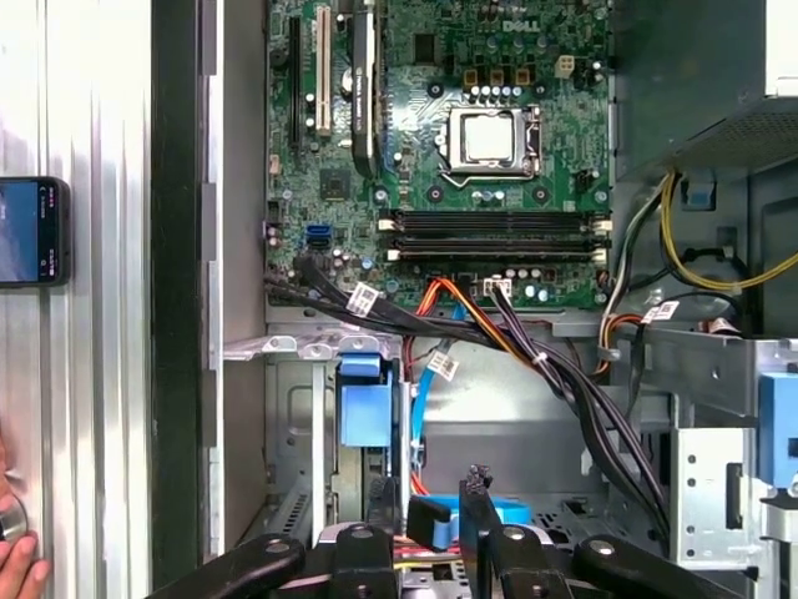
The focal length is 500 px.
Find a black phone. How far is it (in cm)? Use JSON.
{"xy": [34, 202], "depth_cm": 35.3}
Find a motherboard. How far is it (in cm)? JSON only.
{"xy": [439, 146], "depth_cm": 34.9}
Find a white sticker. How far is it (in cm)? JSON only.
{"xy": [364, 296], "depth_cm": 27.9}
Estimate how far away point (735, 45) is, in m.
0.231
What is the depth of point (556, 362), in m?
0.298
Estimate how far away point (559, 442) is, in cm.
36.9
